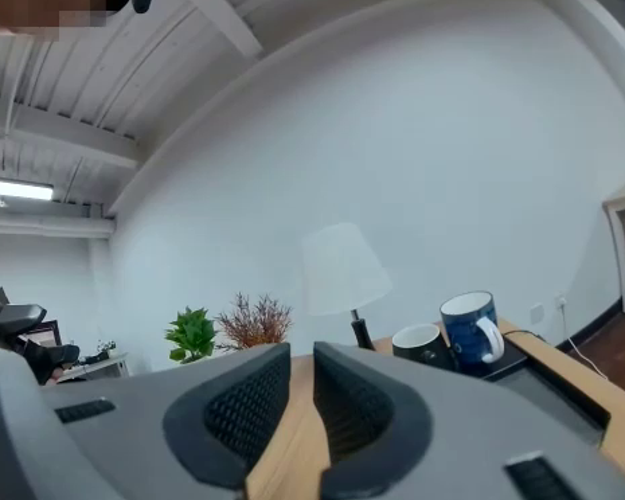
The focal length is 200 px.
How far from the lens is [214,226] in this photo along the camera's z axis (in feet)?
4.599

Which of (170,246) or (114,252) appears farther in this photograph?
(114,252)

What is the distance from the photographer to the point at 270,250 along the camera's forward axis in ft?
3.995

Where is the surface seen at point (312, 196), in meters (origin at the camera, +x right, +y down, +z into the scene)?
(0.002, -0.300, 1.121)

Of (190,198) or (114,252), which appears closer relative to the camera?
(190,198)

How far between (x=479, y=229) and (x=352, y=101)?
3.175 ft

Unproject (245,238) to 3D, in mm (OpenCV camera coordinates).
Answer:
(-445, -75, 1292)

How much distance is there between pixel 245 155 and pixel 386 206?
1.008 metres

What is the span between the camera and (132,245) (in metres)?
1.958

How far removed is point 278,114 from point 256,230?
0.809 meters

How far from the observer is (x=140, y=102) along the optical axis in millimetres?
1306

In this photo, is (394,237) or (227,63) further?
(227,63)

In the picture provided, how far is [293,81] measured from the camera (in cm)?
116.7

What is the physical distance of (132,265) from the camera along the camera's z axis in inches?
77.21

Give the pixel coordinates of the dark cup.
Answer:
(417,344)

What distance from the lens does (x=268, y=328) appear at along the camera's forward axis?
54.2cm

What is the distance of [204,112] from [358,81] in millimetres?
1331

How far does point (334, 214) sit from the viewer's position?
1.076 m
